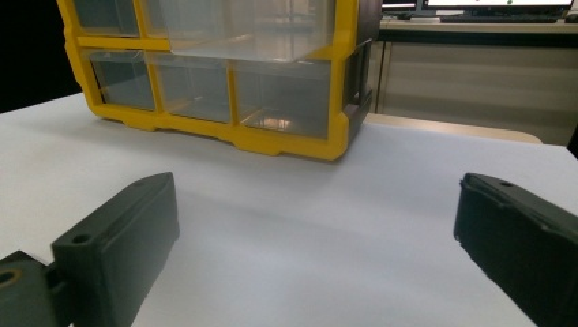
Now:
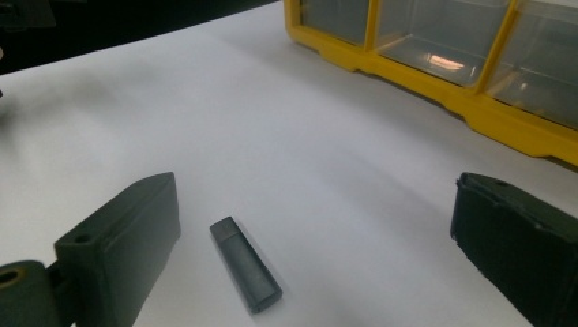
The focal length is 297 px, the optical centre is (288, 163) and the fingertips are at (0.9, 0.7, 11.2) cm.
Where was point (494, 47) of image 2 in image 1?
[229, 94]
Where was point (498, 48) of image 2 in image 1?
[232, 95]
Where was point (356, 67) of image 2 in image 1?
[154, 126]
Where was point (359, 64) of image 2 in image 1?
[155, 123]
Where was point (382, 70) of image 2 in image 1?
[172, 123]
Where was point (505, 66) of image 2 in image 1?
[249, 106]
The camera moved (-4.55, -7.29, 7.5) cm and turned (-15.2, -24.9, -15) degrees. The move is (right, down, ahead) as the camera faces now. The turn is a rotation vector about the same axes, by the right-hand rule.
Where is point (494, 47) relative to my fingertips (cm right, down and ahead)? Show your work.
Same point in image 1: (229, 94)
Lens distortion: small
With the camera's turn undone = (229, 94) rotated by (15.2, 24.9, 15) degrees = (395, 3)
Parallax in x = 395 - 494 = -99 px
Pixels from centre = 395 - 288 = 107 px
Depth = (focal length * move right - pixels from centre * move ahead) / parallax = (297 * (-4.55) - 107 * 7.5) / (-99) = (-1351.35 - 802.5) / (-99) = -2153.85 / (-99) = 21.8 cm
Right of the camera: about 15.3 cm
Down from the camera: about -8.6 cm
Offset = (right, down, depth) - fingertips = (15.3, -8.6, 21.8) - (0.9, 0.7, 11.2) = (14.4, -9.3, 10.6) cm
Would closing now pinch that exact spot? no
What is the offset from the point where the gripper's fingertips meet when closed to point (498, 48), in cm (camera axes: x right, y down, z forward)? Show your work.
Same point in image 1: (232, 95)
Lens distortion: small
With the camera's turn undone = (232, 95) rotated by (15.2, 24.9, 15) degrees = (398, 5)
Parallax in x = 398 - 498 = -100 px
Pixels from centre = 398 - 288 = 110 px
Depth = (focal length * move right - pixels from centre * move ahead) / parallax = (297 * (-4.55) - 110 * 7.5) / (-100) = (-1351.35 - 825) / (-100) = -2176.35 / (-100) = 21.8 cm
Right of the camera: about 15.6 cm
Down from the camera: about -8.5 cm
Offset = (right, down, depth) - fingertips = (15.6, -8.5, 21.8) - (0.9, 0.7, 11.2) = (14.7, -9.2, 10.6) cm
Would closing now pinch that exact spot? no
